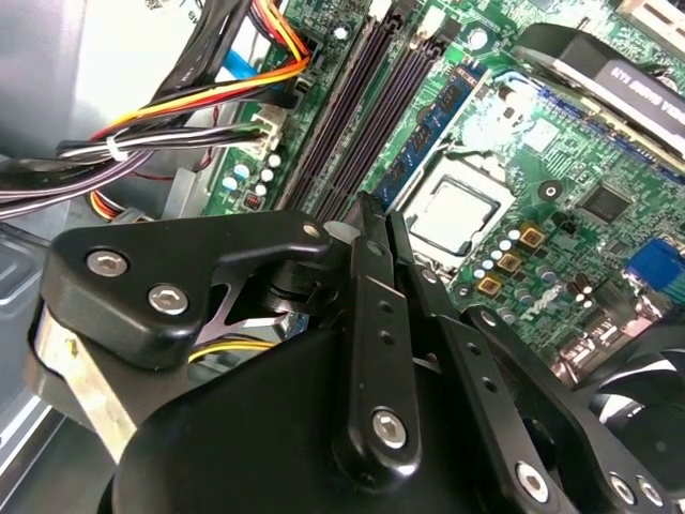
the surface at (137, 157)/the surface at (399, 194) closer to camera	surface at (137, 157)
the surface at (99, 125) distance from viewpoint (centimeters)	23.3
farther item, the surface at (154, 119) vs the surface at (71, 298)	surface at (154, 119)
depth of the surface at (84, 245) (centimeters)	7.6
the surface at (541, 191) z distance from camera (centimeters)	21.9
